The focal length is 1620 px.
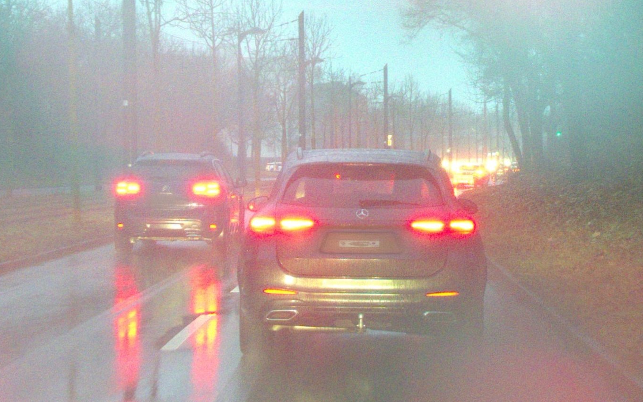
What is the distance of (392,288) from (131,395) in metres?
1.94

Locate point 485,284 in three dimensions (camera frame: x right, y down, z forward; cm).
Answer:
(114, 57, 1122)

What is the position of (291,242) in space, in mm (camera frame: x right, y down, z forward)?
(-211, 286, 11300)

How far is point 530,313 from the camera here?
11.2 meters

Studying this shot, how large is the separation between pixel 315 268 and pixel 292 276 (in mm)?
175

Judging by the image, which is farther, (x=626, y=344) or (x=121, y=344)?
(x=626, y=344)

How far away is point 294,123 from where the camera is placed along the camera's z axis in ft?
37.1

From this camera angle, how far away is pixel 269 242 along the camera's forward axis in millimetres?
11406

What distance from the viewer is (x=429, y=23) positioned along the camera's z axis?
11.1 m

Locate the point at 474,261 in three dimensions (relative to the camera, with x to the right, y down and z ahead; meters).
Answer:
(1.07, 0.42, 11.25)

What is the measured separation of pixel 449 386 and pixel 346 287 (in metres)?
0.98

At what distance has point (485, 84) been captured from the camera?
11214mm

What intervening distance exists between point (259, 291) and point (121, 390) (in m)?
1.16

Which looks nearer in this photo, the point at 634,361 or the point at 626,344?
the point at 634,361

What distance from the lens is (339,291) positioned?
36.9ft

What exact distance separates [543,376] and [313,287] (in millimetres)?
1696

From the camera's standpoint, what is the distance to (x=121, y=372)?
11.3 metres

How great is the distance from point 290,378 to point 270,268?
0.76 m

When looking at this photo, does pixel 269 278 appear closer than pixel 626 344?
Yes

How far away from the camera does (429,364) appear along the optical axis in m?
11.2

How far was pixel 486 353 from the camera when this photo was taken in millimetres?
11172
